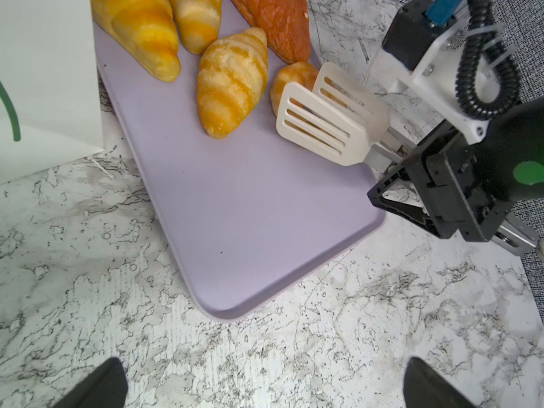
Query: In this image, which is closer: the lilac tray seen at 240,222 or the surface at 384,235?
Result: lilac tray seen at 240,222
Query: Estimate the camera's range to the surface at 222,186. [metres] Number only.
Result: 0.278
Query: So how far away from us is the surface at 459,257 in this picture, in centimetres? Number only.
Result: 43.7
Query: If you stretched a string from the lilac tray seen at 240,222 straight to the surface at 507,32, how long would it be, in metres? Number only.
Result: 0.705
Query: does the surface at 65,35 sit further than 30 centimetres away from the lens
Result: no
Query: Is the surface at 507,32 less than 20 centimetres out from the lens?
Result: no
